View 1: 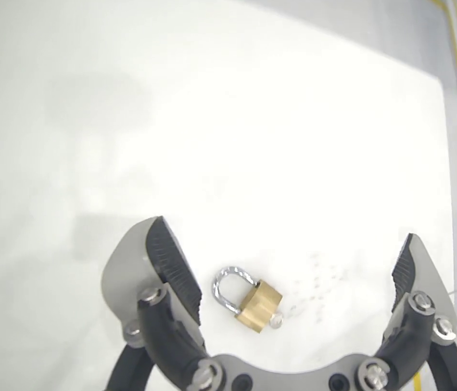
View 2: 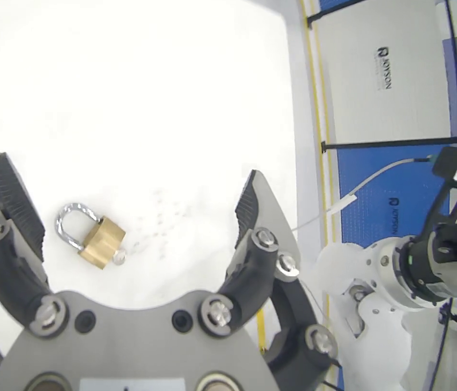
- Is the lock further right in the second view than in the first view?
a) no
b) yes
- a)
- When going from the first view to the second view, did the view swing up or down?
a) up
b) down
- b)
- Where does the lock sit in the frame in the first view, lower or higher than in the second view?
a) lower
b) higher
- a)
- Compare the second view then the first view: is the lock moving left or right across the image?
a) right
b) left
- a)
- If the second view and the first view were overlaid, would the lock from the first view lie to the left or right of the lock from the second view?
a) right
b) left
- a)
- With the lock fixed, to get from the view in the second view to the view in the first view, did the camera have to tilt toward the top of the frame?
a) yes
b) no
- a)
